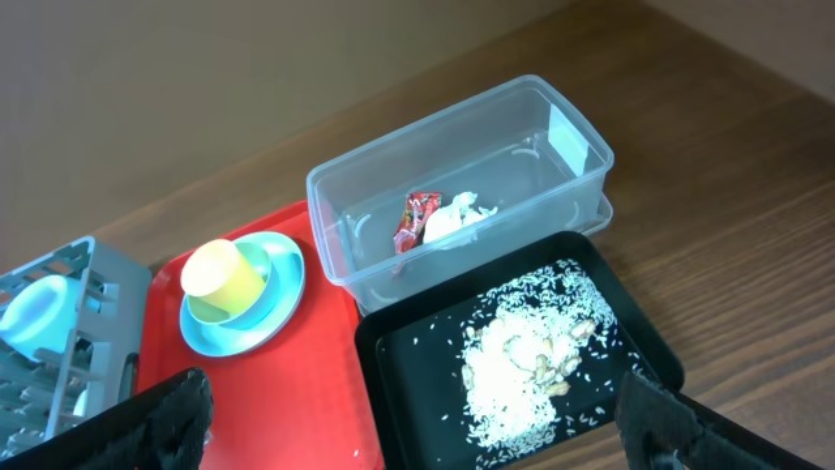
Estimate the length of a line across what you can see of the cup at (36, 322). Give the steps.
Physical size ≈ 9.7 cm
Opposite edges: (23, 353), (58, 276)
Apparent size = √((58 - 23)² + (353 - 276)²) = 85 px
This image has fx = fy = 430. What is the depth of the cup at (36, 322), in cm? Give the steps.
Depth = focal length × physical size / apparent size = 430 × 9.7 / 85 = 49.1 cm
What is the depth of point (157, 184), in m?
0.76
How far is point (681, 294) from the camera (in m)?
0.41
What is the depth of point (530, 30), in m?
0.74
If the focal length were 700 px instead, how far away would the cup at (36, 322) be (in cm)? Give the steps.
Depth = focal length × physical size / apparent size = 700 × 9.7 / 85 = 79.9 cm
